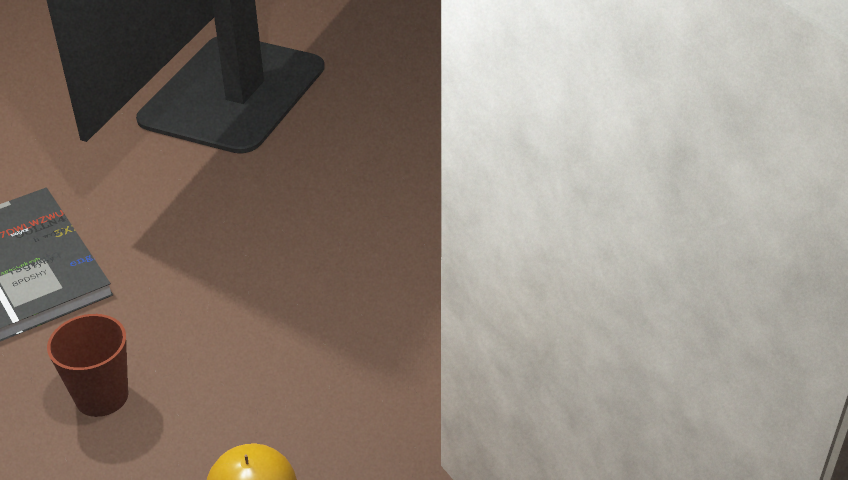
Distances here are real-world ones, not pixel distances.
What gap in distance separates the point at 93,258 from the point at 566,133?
0.722 metres

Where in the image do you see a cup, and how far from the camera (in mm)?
(87,350), 1175 mm

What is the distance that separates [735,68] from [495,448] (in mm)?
490

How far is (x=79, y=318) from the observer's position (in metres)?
1.154

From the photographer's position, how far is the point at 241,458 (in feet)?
3.395

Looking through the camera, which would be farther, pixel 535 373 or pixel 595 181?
pixel 535 373

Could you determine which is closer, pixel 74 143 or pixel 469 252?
pixel 469 252

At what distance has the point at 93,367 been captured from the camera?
110.7 cm

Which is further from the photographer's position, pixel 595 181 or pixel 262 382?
pixel 262 382

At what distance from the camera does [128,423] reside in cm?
115.7

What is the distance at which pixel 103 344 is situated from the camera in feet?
3.851

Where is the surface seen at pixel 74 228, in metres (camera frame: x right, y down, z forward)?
(-0.390, -0.013, 1.368)

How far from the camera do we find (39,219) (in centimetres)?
135.3

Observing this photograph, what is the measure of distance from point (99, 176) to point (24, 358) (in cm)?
29.0

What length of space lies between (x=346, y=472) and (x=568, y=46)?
54.5cm

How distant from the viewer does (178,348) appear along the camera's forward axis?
1229 mm

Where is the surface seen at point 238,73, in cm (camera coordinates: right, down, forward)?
(-22.6, -20.3, 149.7)

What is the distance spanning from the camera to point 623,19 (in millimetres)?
649
